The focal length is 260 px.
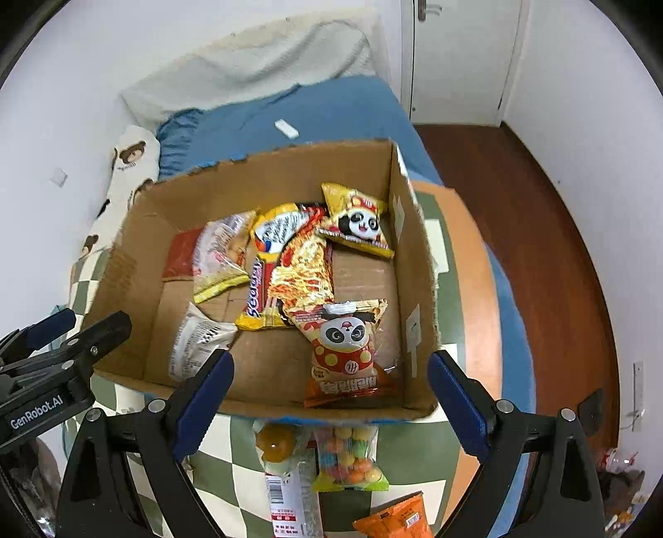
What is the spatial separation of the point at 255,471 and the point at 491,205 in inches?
58.83

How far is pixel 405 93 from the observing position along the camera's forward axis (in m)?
1.26

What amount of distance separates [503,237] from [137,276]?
56.07 inches

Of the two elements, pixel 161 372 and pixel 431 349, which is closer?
pixel 431 349

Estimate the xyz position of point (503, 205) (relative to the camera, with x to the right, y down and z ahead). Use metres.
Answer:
(0.976, -0.417, 1.158)

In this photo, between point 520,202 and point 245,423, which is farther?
point 520,202

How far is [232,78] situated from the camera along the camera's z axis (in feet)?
3.18

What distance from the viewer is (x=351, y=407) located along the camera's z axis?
207 millimetres

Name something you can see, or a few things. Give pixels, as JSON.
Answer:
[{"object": "orange pack", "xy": [393, 517]}]

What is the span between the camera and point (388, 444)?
197mm

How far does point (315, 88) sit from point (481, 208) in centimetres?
106.9

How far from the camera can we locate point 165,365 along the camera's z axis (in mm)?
254

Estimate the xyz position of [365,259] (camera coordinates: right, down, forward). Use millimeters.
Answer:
(39, -23, 279)

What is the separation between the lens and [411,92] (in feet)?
4.09

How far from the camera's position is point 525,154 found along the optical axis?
128.5cm

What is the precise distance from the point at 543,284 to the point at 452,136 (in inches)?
44.21

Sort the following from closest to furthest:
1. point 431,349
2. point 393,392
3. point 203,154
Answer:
point 431,349 → point 393,392 → point 203,154

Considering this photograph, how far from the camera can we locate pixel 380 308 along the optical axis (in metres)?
0.21
